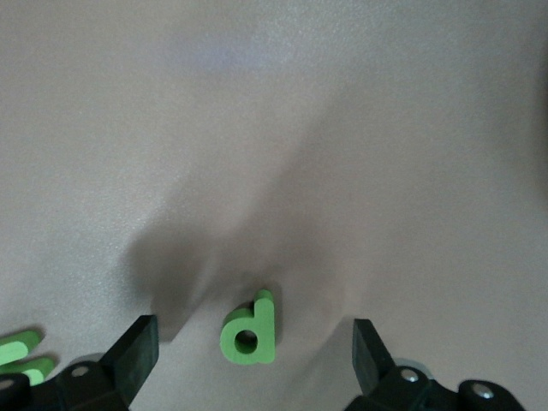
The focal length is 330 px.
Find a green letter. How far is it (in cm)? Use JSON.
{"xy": [244, 324], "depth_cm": 14.3}
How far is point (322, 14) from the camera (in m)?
0.124
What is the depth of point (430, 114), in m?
0.134
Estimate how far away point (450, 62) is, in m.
0.130
